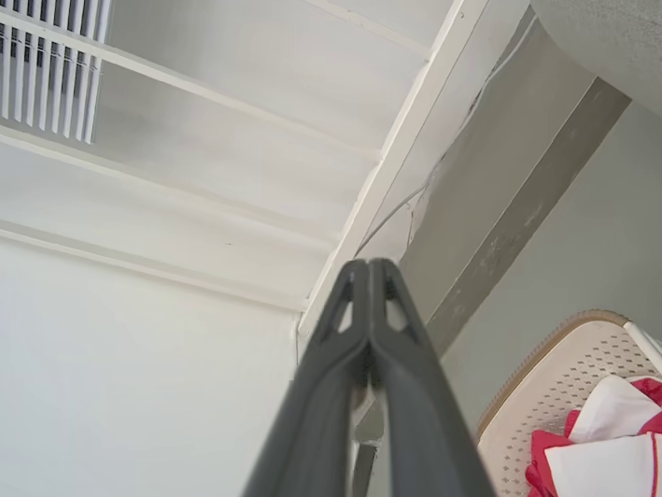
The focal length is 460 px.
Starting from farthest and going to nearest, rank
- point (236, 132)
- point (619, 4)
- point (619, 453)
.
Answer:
1. point (236, 132)
2. point (619, 453)
3. point (619, 4)

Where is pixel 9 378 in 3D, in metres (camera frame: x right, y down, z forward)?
(-0.577, 0.235, 0.846)

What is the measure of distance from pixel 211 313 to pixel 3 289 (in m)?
0.376

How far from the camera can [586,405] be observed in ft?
1.503

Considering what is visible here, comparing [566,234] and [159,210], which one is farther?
[159,210]

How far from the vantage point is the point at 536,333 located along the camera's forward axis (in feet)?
2.041

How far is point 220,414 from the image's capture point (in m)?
0.979

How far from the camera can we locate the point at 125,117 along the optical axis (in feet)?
2.705

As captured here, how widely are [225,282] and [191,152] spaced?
0.285m

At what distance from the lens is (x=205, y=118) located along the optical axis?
0.831 meters

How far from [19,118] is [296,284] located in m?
0.584

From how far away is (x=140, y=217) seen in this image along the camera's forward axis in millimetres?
933

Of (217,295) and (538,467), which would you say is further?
(217,295)

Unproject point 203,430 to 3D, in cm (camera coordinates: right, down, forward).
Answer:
(-26.1, 37.5, 96.5)

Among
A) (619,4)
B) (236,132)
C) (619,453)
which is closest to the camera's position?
(619,4)

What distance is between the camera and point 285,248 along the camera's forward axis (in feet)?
3.236

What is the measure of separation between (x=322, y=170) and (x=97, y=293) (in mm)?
501

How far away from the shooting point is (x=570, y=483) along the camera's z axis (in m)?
0.444

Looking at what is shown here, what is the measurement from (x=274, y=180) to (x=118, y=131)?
28.8cm

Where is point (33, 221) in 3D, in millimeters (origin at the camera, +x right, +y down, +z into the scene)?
(-550, -49, 867)

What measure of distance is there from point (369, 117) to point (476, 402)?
1.673 feet

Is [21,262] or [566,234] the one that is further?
[21,262]

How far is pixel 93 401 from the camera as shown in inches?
35.40
